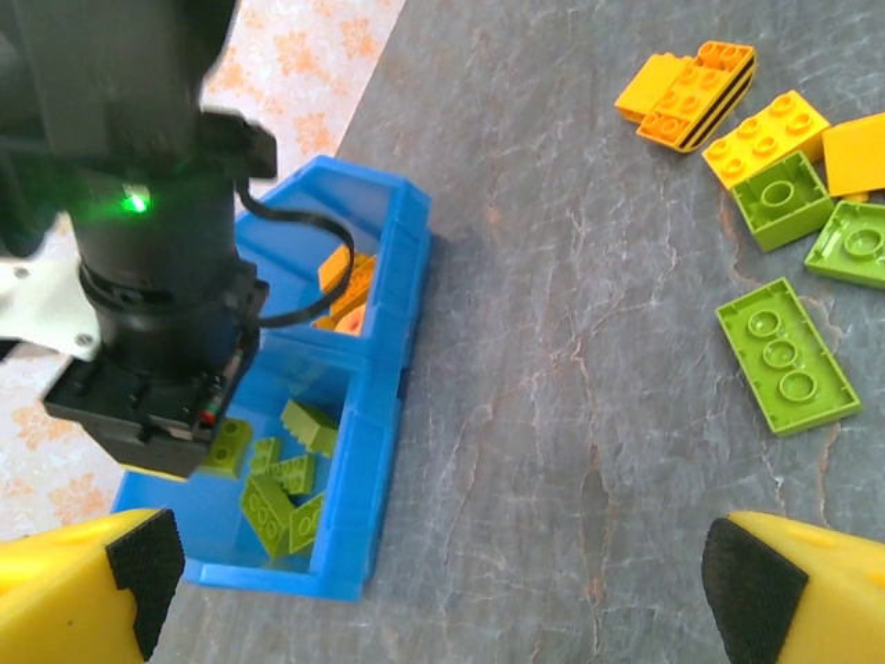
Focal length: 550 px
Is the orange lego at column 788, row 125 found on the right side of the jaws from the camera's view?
yes

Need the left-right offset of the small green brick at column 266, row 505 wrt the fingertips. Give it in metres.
left 0.143 m

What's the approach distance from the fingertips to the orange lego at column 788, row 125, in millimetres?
approximately 205 mm

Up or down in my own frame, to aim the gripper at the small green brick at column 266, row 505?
down

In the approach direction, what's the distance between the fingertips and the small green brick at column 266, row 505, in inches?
approximately 10.4 in

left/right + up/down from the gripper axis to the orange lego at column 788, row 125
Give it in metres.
right 0.162 m; up 0.050 m

